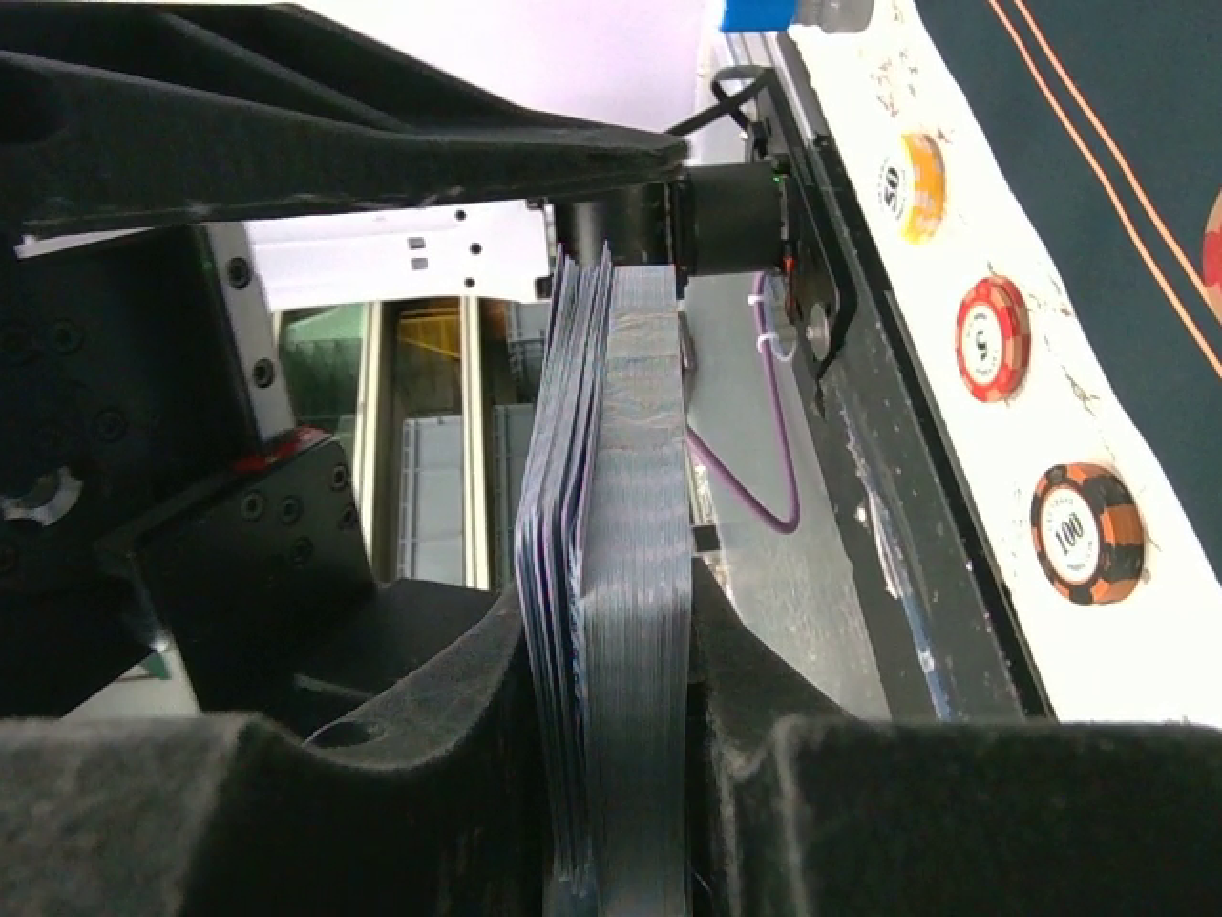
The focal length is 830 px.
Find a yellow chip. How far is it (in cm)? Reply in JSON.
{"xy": [913, 167], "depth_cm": 29.9}
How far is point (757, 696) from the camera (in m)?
0.083
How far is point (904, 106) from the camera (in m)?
0.330
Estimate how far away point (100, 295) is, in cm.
13.7
